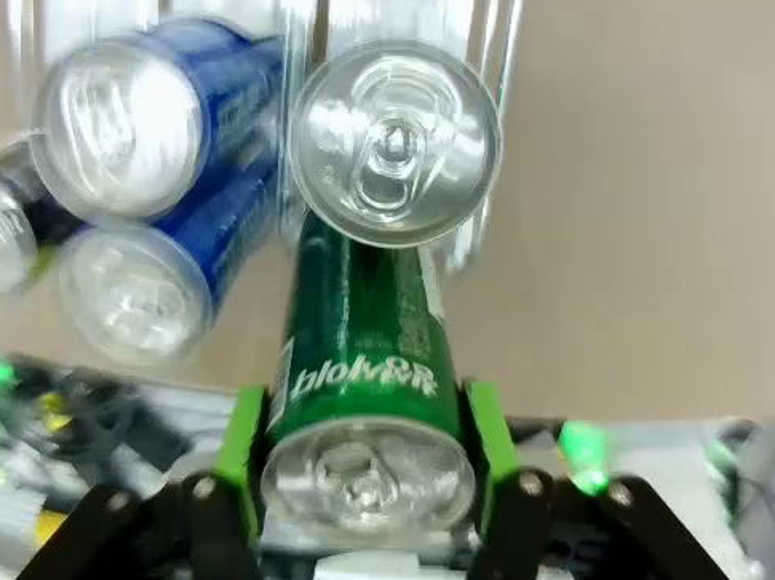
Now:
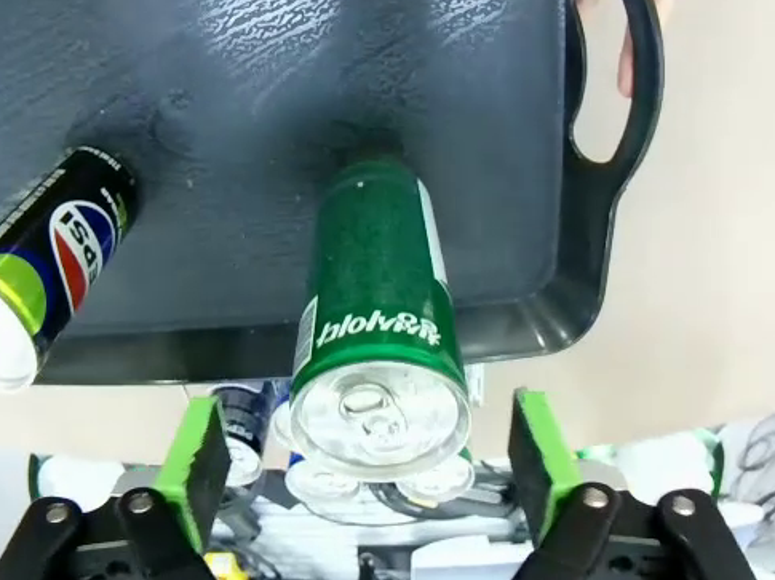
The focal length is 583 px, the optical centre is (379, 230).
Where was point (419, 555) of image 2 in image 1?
[325, 571]
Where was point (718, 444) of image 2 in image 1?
[733, 471]
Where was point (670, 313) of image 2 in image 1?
[761, 203]
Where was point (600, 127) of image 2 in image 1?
out of view
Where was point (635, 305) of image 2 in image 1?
[718, 173]
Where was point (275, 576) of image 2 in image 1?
hidden
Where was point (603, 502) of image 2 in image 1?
on the gripper
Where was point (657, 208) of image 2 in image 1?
[762, 17]
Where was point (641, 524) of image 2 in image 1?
on the gripper
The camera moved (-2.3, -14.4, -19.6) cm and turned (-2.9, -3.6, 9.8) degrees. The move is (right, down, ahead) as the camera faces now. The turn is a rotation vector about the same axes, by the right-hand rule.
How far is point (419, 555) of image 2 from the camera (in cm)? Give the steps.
In image 1: (325, 571)
Lens distortion: too large to triangulate
Depth: about 79.4 cm
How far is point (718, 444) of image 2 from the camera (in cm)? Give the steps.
In image 1: (733, 471)
Lens distortion: too large to triangulate
Depth: about 71.9 cm
